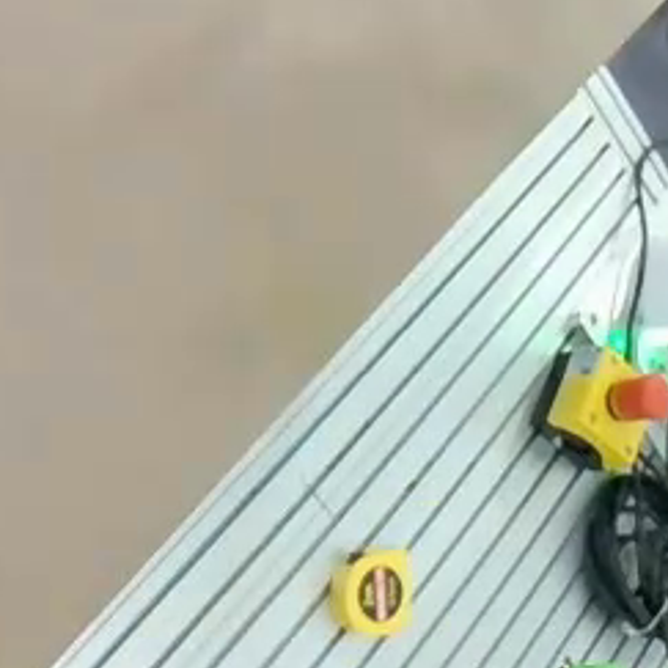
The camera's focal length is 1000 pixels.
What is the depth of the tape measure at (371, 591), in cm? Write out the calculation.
True size ~ 6.0 cm
Edges: (371, 551), (371, 636)
Size in the image = 636 - 551 = 85 px
Depth = focal length * true size / size in the image = 1000 * 6.0 / 85 = 70.6 cm
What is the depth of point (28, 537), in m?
0.44
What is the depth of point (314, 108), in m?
0.54
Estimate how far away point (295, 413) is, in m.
0.69
